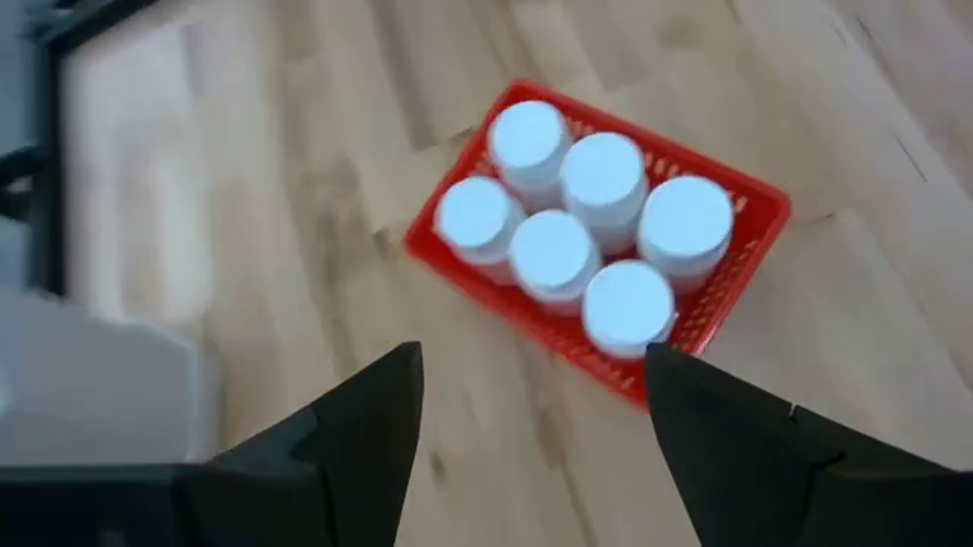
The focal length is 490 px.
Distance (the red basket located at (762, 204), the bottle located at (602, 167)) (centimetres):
7.4
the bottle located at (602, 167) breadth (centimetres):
3.8
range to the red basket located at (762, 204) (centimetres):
22.0
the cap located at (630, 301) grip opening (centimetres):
3.7
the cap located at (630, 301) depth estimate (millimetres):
208
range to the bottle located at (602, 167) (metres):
0.222
